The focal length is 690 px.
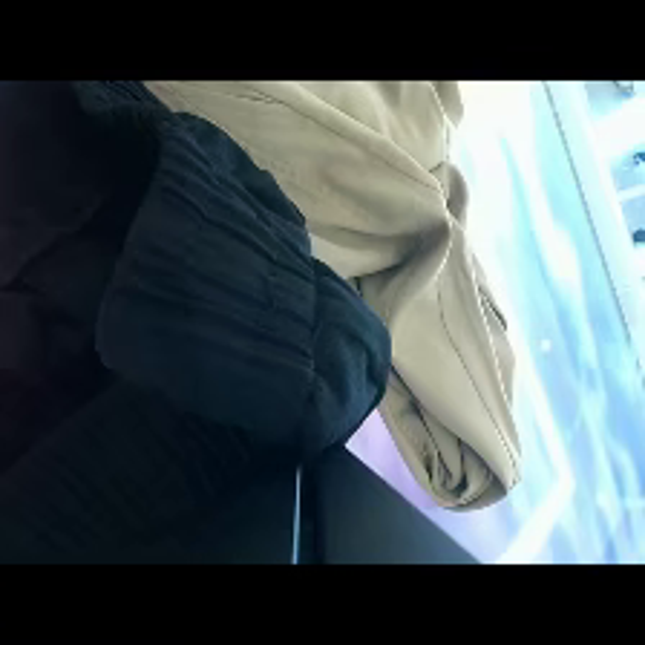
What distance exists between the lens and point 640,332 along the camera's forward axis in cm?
84.0

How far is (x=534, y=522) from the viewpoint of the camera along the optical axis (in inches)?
23.46

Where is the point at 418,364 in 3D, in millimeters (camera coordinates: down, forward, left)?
(20, 459, -78)

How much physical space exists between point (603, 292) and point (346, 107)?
20.62 inches

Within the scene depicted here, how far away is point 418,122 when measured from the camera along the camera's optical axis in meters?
0.445

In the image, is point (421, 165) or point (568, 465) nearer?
point (421, 165)

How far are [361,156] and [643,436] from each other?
1.883ft

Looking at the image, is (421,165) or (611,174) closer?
(421,165)

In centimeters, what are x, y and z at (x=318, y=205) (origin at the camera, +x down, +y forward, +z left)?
(-7.4, 39.9, -1.0)

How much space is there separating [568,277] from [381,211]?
409mm

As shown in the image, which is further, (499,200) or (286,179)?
(499,200)

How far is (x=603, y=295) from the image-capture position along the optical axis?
79.9 centimetres

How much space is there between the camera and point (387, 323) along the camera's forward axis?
1.444 feet

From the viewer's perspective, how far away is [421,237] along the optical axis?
16.93 inches

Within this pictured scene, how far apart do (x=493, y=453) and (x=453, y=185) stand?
0.616 ft

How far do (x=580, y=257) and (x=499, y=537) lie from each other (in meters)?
0.365

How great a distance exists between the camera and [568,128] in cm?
81.8

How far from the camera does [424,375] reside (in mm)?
462

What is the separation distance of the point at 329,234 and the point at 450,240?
87mm

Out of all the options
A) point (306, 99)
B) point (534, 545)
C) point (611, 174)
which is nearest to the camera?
point (306, 99)

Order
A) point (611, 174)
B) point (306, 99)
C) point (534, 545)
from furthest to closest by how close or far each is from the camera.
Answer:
point (611, 174) → point (534, 545) → point (306, 99)

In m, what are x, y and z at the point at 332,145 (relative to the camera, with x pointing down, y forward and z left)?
(-0.106, 0.389, -0.018)

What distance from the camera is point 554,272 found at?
28.39 inches
